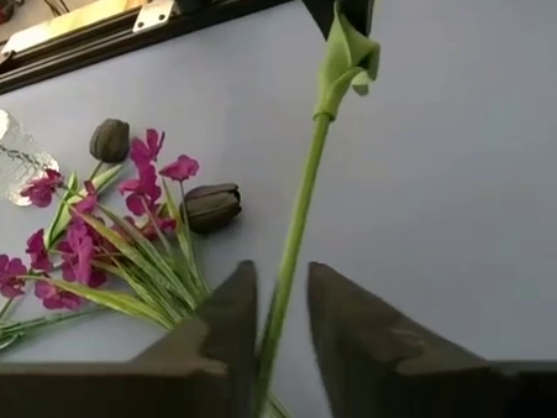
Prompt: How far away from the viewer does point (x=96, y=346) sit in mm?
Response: About 276 mm.

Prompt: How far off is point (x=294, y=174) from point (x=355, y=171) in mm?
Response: About 45 mm.

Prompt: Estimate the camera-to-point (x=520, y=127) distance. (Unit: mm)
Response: About 272 mm.

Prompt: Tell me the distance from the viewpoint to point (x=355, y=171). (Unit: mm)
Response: About 292 mm.

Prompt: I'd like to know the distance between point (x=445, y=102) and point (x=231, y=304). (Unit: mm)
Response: About 276 mm.

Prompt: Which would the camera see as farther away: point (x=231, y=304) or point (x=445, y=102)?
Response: Point (x=445, y=102).

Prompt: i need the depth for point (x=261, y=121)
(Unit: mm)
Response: About 348 mm.

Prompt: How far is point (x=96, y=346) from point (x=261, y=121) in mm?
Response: About 221 mm.

